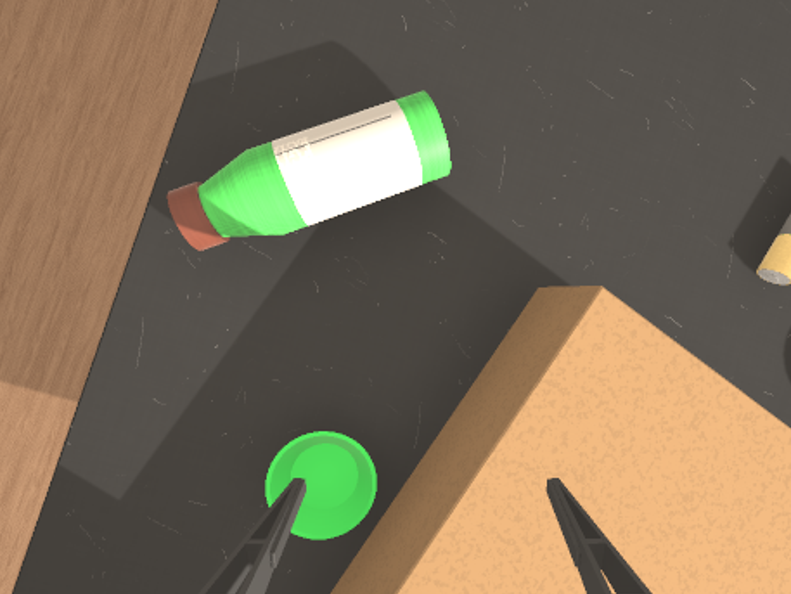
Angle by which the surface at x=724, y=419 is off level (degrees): 0
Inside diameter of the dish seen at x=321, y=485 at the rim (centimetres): 5.2
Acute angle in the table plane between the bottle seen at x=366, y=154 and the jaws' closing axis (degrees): 22
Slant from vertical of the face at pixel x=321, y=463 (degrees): 90
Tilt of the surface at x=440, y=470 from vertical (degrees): 0
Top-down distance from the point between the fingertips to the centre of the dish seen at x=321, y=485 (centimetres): 5.7
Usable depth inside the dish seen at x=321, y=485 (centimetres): 1.1
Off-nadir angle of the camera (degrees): 2
